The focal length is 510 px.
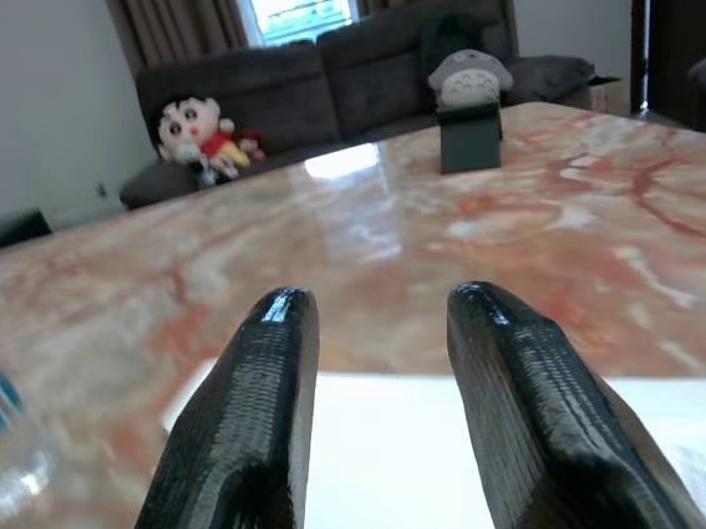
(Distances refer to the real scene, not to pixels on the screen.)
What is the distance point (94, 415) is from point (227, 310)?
0.12 meters

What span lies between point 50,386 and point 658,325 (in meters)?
0.40

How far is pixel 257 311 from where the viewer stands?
0.265 feet

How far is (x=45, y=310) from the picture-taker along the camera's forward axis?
0.50 m

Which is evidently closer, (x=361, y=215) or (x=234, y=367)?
(x=234, y=367)

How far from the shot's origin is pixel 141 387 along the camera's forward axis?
1.088 feet

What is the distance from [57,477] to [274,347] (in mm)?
272

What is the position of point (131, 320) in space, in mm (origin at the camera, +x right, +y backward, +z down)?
(-190, -429, 48)

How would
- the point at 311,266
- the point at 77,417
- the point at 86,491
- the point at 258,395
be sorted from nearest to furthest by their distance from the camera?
the point at 258,395 < the point at 86,491 < the point at 77,417 < the point at 311,266

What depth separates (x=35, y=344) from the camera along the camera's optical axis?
1.431 ft

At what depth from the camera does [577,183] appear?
464 millimetres

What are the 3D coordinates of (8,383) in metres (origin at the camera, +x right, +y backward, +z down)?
(-0.180, -0.259, 0.062)

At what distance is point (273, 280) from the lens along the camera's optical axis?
1.414 feet

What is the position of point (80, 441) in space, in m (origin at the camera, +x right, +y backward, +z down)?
(-0.162, -0.296, 0.105)

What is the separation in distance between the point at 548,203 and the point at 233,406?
42.7 cm

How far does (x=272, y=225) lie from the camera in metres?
0.56

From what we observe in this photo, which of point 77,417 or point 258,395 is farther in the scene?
point 77,417

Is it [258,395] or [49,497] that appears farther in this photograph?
[49,497]

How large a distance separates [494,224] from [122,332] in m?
0.32

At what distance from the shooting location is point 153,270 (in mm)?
522

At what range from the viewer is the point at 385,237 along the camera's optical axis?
1.495 ft

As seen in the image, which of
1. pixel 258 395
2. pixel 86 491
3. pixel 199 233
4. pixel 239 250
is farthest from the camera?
pixel 199 233

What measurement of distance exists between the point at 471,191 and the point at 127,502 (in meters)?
0.40
